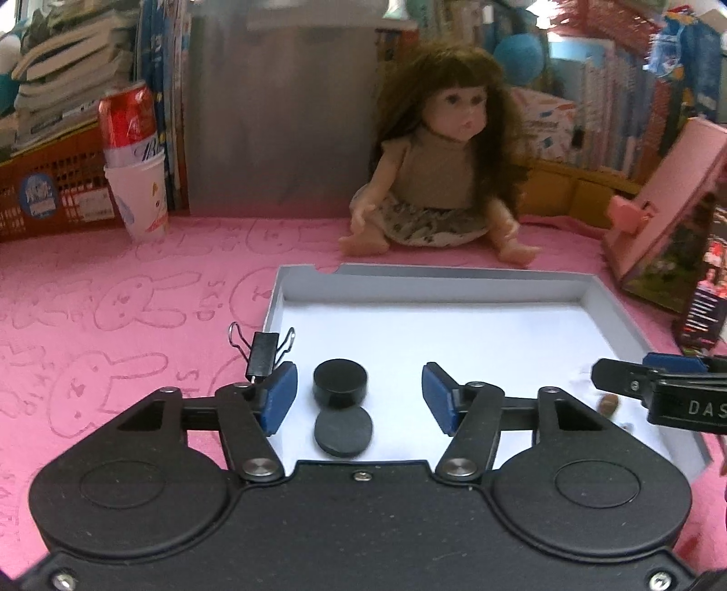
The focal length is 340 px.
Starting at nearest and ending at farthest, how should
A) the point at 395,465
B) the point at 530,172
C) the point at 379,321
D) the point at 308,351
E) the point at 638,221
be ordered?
the point at 395,465, the point at 308,351, the point at 379,321, the point at 638,221, the point at 530,172

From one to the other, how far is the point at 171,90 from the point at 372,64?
242 mm

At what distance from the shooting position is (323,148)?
384 mm

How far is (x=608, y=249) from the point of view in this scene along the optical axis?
367mm

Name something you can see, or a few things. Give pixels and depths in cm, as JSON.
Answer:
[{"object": "black binder clip", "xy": [262, 350], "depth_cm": 18.4}, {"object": "flat black disc", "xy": [343, 431], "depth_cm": 17.6}, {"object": "doll", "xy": [443, 172], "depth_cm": 33.7}, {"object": "paper cup", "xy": [138, 169], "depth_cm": 28.6}, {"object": "shallow grey-and-white box tray", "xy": [500, 275], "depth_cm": 27.7}, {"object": "thick black disc", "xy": [340, 382], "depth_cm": 19.5}]

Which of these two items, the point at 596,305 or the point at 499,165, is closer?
the point at 596,305

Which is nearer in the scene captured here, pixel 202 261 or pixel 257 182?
pixel 202 261

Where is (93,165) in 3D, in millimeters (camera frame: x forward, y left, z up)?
(317, 350, 157)

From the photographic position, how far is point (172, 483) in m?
0.049

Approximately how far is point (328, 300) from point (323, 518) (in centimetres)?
22.7

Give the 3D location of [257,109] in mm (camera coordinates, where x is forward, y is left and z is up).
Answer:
(352, 125, 211)

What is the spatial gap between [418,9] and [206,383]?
477mm

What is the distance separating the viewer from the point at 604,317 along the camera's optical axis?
265 mm

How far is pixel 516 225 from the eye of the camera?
1.067 feet

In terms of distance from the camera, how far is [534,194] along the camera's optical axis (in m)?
0.433

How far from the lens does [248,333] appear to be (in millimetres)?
242

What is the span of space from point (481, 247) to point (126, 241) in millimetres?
422

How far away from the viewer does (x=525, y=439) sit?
0.178 meters
